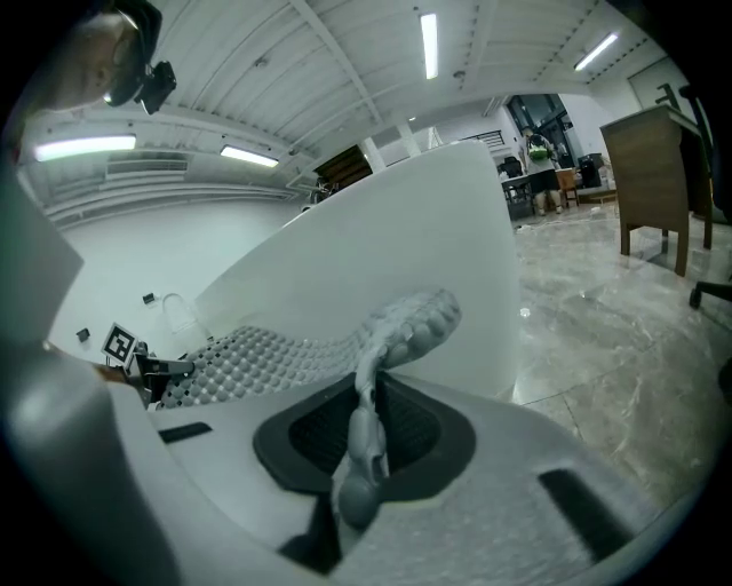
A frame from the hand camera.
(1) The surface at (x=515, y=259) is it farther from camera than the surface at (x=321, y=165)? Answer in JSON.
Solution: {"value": false}
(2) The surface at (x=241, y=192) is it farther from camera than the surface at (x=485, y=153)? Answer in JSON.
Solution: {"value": true}
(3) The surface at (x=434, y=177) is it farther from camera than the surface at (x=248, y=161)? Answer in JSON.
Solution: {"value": false}
